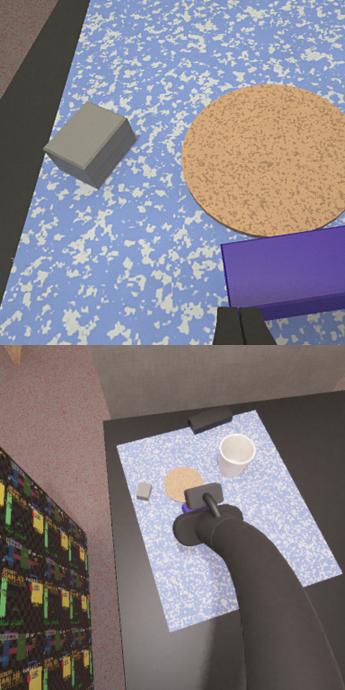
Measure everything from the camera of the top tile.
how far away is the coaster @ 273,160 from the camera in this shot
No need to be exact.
About 8 in
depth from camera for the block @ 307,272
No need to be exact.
About 6 in
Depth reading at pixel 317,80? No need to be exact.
About 9 in
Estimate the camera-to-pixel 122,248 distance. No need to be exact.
About 8 in
